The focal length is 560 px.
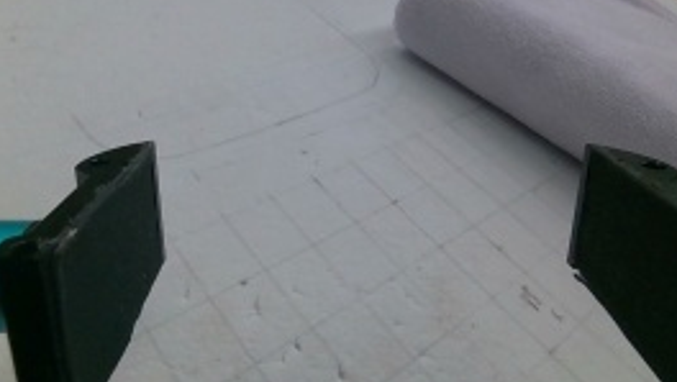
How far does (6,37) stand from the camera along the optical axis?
226 mm

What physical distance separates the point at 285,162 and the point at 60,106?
8.8 centimetres

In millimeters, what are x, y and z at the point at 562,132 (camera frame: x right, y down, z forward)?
(96, -26, 242)

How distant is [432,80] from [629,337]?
8.10 inches

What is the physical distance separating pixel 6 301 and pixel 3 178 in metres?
0.13

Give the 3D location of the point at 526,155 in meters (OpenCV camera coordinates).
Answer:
(0.084, -0.016, 0.251)

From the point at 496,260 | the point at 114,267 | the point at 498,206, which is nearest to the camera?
the point at 114,267

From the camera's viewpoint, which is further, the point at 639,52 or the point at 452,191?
the point at 639,52

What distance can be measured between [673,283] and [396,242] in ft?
0.40

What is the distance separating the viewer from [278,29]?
28.1 centimetres

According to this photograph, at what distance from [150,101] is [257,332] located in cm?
10.9

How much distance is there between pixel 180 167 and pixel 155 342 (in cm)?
6.8

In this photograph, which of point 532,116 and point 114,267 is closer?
point 114,267

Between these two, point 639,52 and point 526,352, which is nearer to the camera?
point 526,352

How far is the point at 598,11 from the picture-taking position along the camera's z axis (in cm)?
31.2

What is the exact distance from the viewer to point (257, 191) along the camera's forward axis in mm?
198

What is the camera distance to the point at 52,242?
0.06 metres

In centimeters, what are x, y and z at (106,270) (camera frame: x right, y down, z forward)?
(-3.2, 1.1, 7.6)

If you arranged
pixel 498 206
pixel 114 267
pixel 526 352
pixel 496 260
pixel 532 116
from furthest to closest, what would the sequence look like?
pixel 532 116 → pixel 498 206 → pixel 496 260 → pixel 526 352 → pixel 114 267

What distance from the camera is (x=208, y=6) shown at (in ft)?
0.93

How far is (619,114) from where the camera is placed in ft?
0.73

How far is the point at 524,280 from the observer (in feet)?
0.65

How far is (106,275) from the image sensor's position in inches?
2.98
